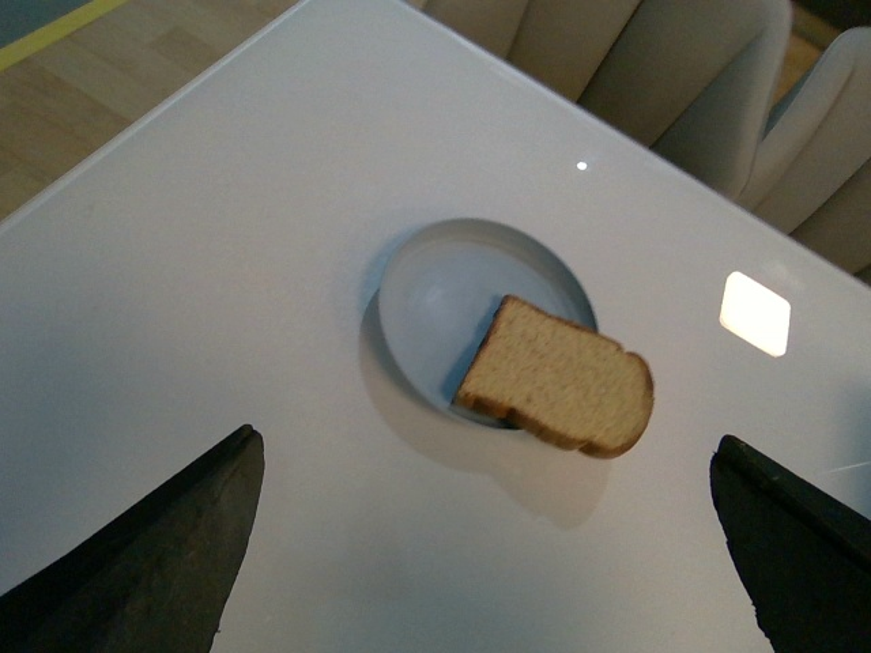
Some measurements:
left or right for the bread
Right.

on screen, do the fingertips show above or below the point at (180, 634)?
Above.

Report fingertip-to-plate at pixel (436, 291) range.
37.4 cm.

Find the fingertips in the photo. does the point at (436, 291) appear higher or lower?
Higher.

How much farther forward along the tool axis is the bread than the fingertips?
26.4 cm.

